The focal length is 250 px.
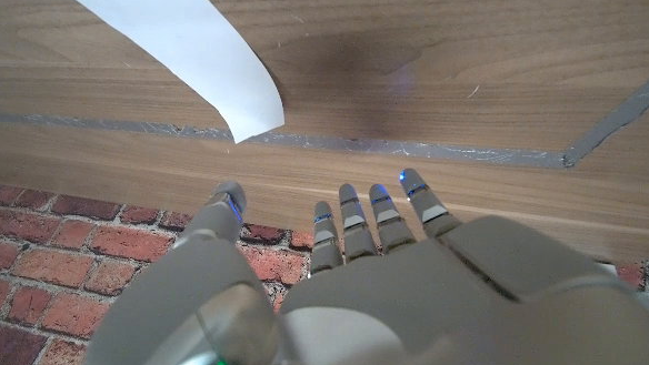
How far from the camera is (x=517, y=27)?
149mm

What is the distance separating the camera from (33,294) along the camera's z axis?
0.458 metres

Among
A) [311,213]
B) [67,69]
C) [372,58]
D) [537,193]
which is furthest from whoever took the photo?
[311,213]

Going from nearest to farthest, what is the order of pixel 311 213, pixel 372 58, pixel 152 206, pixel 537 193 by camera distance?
pixel 372 58 → pixel 537 193 → pixel 311 213 → pixel 152 206

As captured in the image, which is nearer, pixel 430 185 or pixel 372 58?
pixel 372 58

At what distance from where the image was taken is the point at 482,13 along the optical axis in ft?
0.477

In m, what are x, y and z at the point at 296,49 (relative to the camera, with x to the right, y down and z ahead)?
(-0.021, -0.086, 0.178)

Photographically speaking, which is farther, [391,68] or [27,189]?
[27,189]

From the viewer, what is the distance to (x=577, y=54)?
6.14 inches

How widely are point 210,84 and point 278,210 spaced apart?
0.242m

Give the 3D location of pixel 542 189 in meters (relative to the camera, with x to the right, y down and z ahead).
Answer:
(0.221, 0.007, 0.263)

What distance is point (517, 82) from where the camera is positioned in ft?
0.574

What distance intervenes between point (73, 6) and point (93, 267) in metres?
0.510

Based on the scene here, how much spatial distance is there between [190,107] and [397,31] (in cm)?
19.8

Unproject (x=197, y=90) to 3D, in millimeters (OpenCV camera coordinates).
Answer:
(-116, -76, 223)

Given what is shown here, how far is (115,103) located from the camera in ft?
0.843

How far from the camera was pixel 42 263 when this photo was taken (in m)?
0.489

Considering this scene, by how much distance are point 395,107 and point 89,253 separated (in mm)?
657

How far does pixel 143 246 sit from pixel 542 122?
25.32 inches

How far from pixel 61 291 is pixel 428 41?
71.8cm

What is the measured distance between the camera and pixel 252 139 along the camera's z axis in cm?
27.0

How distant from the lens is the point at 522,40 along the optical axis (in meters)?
0.154

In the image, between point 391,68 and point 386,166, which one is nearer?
point 391,68
